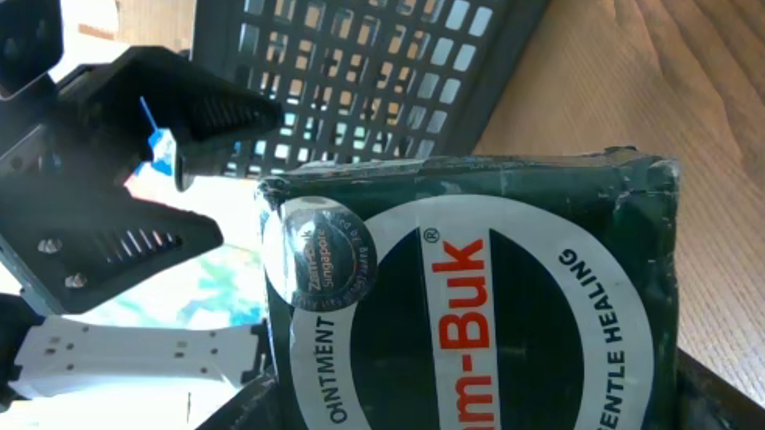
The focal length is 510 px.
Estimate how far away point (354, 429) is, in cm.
7.5
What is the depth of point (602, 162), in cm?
7.3
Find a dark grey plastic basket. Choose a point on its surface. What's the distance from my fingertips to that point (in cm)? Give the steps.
Where the fingertips would meet: pixel (456, 390), depth ~ 9.5 cm
Dark grey plastic basket: pixel (366, 21), depth ~ 42.5 cm
Forward = object depth - fingertip depth = 42.5 - 9.5 = 33.0 cm
Right of the fingertips ~ -7.6 cm
Down from the fingertips ~ -19.0 cm
Distance = sqrt(forward**2 + right**2 + down**2) = sqrt(33.0**2 + (-7.6)**2 + (-19.0)**2) = 38.8 cm
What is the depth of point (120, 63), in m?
0.257
